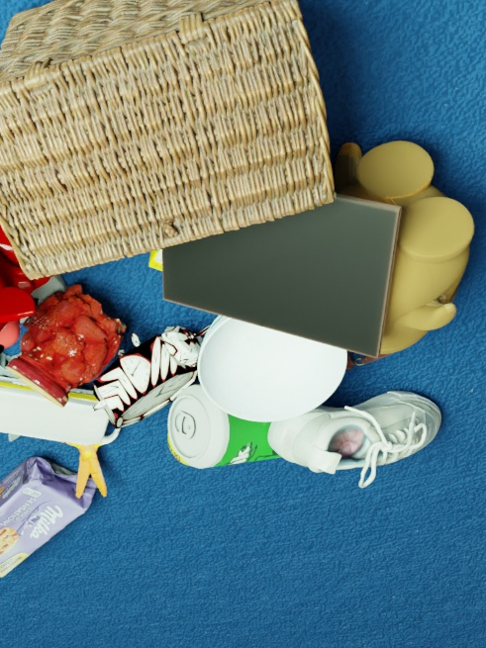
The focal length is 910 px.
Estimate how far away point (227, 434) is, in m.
0.935
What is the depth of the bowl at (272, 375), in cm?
90.4
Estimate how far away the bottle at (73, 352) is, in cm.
91.0
